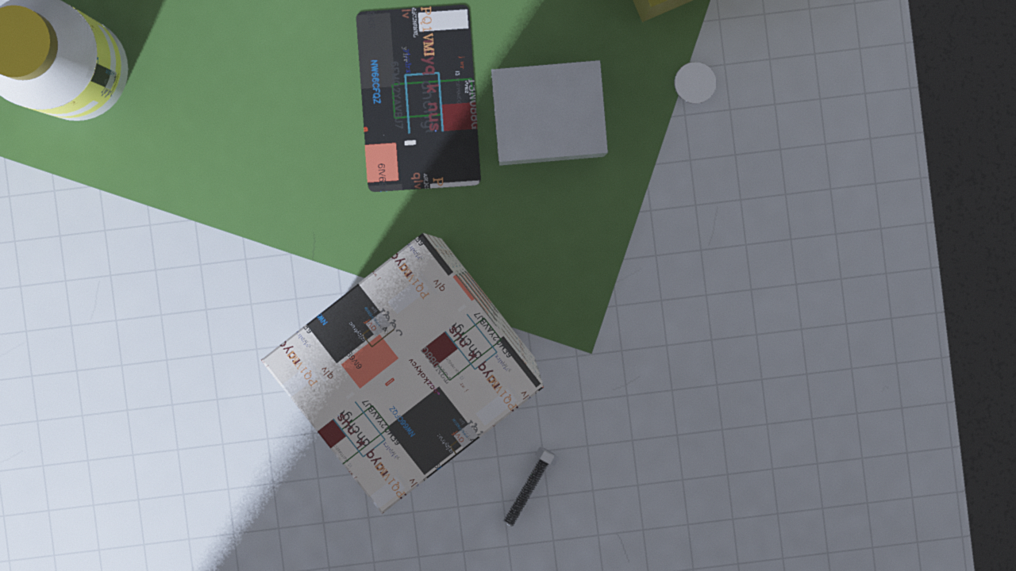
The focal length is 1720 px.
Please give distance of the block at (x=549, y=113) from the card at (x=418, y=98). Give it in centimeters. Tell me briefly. That's roughly 6.9 cm.
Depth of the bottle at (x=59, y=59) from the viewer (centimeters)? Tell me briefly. I'd estimate 72.8 cm.
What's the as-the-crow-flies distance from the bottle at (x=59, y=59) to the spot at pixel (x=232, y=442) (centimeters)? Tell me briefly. Around 20.3 cm.
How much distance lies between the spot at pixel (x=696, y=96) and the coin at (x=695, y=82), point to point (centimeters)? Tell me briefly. The distance is about 0.6 cm.
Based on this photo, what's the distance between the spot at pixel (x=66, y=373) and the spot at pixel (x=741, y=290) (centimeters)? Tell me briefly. About 32.5 cm.
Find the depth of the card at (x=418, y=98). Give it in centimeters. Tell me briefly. Its depth is about 81.6 cm.
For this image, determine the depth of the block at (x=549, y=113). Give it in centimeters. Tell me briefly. Looks like 78.6 cm.
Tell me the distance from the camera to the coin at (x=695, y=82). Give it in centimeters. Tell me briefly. The coin at (x=695, y=82) sits about 81.5 cm away.
